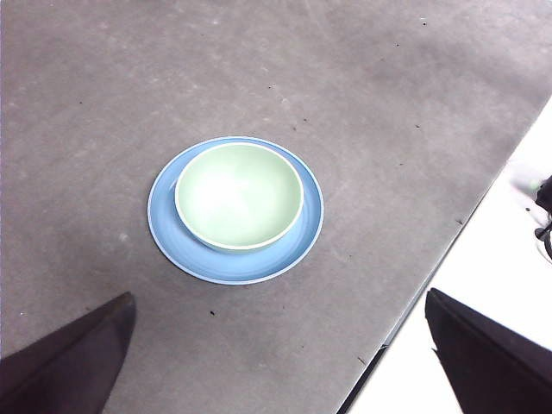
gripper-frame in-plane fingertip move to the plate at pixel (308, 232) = right 2.9cm, down 11.6cm
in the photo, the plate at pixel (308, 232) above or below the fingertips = above
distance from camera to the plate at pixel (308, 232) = 45.5cm
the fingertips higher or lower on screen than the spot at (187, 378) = higher
